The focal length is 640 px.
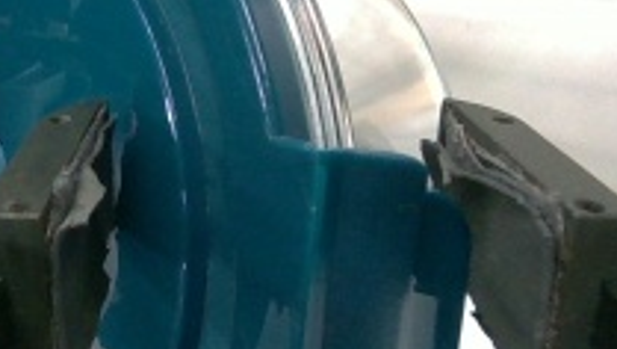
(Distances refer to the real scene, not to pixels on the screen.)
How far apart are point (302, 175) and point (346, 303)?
1.5 cm

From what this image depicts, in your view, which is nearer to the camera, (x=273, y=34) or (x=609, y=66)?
(x=273, y=34)

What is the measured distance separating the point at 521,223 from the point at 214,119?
0.127 ft

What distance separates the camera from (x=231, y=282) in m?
0.081

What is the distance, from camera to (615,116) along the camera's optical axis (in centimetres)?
33.0

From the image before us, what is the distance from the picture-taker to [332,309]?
7.3 centimetres

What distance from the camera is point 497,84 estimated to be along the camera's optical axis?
37.0 cm

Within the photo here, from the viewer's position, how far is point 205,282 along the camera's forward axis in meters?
0.085

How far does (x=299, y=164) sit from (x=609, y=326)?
37 mm

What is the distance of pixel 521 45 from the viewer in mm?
378

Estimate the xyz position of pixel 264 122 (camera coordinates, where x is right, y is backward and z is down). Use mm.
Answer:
(-5, -74, -6)

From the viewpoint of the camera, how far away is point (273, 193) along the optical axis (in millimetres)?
75

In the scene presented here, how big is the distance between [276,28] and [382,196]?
0.079ft

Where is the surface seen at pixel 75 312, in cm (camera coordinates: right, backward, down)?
(-2.6, -7.0, 1.5)

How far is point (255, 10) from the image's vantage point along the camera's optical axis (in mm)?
77

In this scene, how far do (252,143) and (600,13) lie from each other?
34.5 cm

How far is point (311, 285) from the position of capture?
0.072 metres

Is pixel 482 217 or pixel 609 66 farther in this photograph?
pixel 609 66

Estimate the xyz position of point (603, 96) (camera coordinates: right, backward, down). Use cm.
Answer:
(14.5, -33.8, -4.0)
